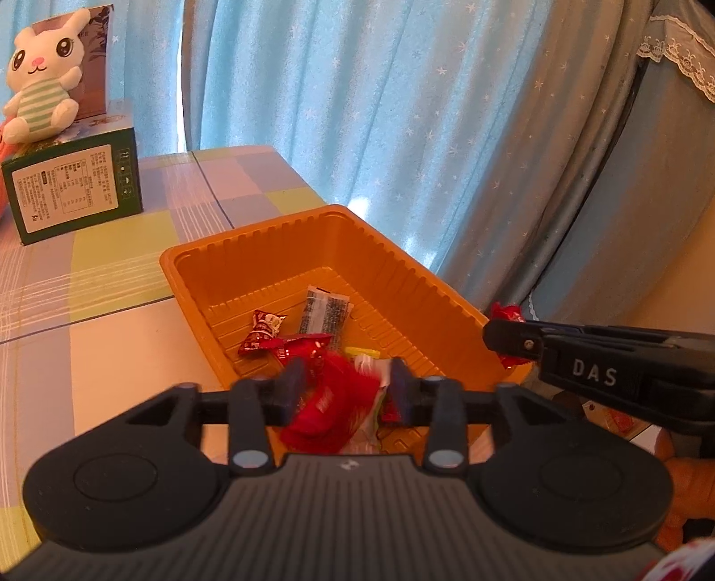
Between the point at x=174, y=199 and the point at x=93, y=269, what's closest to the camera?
point at x=93, y=269
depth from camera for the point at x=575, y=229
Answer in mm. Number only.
925
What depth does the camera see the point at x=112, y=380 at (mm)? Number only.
223
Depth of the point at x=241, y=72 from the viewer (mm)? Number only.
589
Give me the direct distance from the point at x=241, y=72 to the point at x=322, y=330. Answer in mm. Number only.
616
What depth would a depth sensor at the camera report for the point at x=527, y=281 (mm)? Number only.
1127
